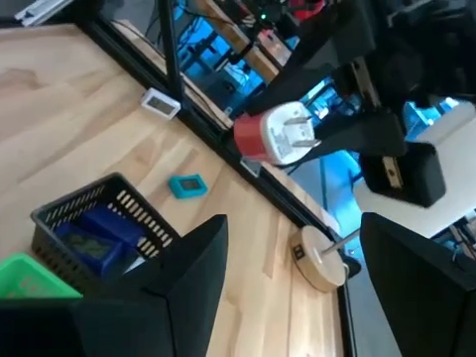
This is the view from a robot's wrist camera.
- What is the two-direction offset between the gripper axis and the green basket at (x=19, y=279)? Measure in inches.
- Left: 8.0 inches and down: 4.1 inches.
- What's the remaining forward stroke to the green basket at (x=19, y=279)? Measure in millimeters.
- 104 millimeters.
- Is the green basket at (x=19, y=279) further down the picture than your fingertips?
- Yes.
